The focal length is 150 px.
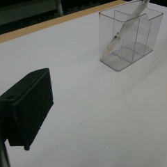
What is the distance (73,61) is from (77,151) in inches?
7.88

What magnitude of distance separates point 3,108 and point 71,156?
0.149 metres

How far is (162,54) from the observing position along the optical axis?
0.333 meters

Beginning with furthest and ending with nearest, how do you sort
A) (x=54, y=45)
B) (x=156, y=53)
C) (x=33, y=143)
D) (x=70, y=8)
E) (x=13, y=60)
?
(x=70, y=8) → (x=54, y=45) → (x=13, y=60) → (x=156, y=53) → (x=33, y=143)

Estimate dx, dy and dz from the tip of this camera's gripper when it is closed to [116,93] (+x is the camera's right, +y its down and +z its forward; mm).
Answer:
(35, 16, 152)

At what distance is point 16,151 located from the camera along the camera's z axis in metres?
0.206

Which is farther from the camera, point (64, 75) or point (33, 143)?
point (64, 75)

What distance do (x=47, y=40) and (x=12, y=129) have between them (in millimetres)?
382

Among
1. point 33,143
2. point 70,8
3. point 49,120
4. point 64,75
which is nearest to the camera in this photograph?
point 33,143

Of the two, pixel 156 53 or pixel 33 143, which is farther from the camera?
pixel 156 53

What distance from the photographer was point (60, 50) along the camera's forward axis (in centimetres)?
37.9

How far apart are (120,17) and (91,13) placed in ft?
0.990

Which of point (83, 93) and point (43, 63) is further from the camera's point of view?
point (43, 63)

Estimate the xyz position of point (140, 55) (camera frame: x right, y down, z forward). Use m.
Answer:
(0.125, -0.061, 0.320)

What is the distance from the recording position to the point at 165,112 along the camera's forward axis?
0.730 ft

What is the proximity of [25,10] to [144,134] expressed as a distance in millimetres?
1852

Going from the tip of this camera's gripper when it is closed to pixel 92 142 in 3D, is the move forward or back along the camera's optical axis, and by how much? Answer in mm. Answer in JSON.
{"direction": "forward", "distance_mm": 93}

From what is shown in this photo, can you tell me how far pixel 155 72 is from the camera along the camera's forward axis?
291 mm

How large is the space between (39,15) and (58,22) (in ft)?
4.738

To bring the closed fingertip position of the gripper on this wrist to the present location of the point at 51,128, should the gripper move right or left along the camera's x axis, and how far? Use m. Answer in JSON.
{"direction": "left", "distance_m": 0.068}

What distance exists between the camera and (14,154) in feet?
0.666

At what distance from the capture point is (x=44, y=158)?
0.638ft

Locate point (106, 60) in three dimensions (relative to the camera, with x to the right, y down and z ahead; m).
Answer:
(0.050, -0.048, 0.319)

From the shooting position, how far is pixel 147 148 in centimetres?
18.7

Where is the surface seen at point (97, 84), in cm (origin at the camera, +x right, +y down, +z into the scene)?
(2.7, 0.2, 28.2)

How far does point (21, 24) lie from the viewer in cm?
175.5

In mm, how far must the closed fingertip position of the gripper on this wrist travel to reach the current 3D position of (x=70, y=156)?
129
